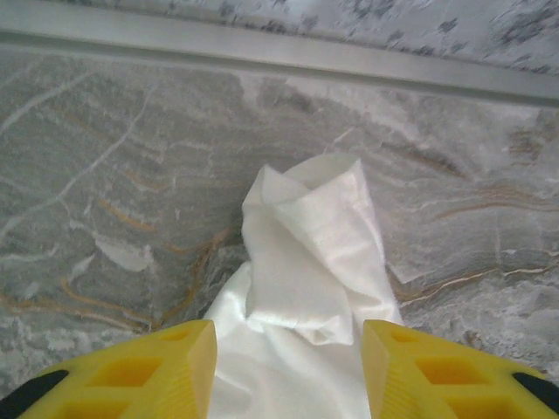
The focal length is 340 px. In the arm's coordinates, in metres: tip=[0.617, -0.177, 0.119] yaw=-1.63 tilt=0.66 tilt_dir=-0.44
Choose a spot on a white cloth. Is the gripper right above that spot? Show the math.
White cloth: pixel (290, 313)
Going straight down, the gripper lands at: (259, 317)
Offset right in the picture ≈ 0.012 m
Offset up in the picture ≈ 0.002 m
Picture right, in the arm's axes = (cos(yaw), sin(yaw)) = (cos(-1.63), sin(-1.63)) = (-0.059, -0.998)
Picture up, in the arm's axes = (-sin(yaw), cos(yaw)) = (0.998, -0.059)
Move = offset right × picture right + offset up × picture up = 0.012 × (-0.059, -0.998) + 0.002 × (0.998, -0.059) = (0.001, -0.012) m
Target = tip + move = (0.617, -0.177) + (0.001, -0.012) = (0.618, -0.189) m
Distance to move = √(0.001² + (-0.012)²) = 0.012 m
Lined up (within 0.02 m)? 0.012 < 0.02, so yes
